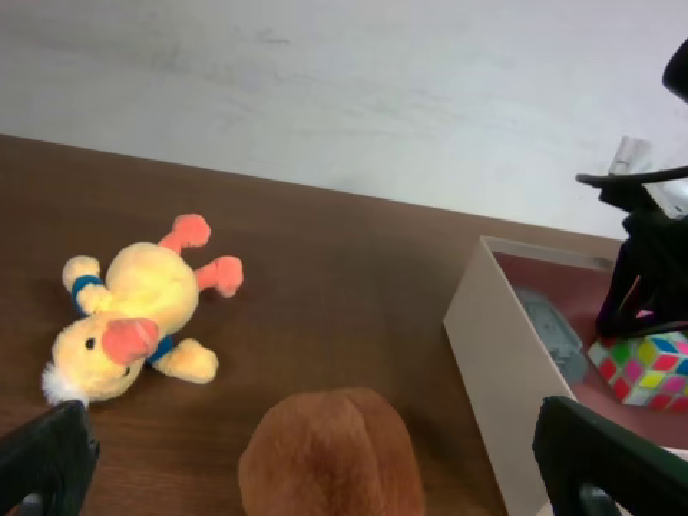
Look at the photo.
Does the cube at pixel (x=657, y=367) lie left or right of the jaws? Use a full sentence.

Compared with the jaws, the cube at pixel (x=657, y=367) is off to the right.

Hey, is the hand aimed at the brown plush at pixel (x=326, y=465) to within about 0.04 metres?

No

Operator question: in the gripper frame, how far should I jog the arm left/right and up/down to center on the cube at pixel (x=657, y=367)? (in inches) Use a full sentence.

To line the gripper up with the cube at pixel (x=657, y=367) in its own frame, it should move 10.0 inches right and 6.0 inches down.

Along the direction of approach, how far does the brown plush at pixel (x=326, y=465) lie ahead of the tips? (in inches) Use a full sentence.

Along where the gripper points, the separation between its tips and the brown plush at pixel (x=326, y=465) is 2.4 inches.

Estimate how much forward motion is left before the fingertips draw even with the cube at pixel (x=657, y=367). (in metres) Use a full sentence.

The gripper's remaining advance to be level with the cube at pixel (x=657, y=367) is 0.204 metres.

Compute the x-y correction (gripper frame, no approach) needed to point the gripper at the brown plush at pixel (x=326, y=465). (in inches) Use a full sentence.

The sideways and vertical offset from the gripper's axis to the brown plush at pixel (x=326, y=465) is 0.1 inches right and 3.3 inches down.

